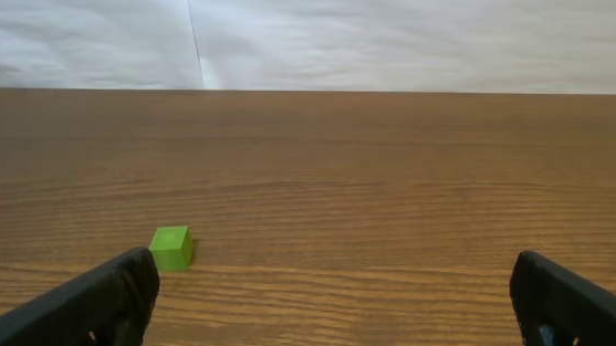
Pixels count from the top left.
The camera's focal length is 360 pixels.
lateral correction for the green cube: left
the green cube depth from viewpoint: 11.6 inches
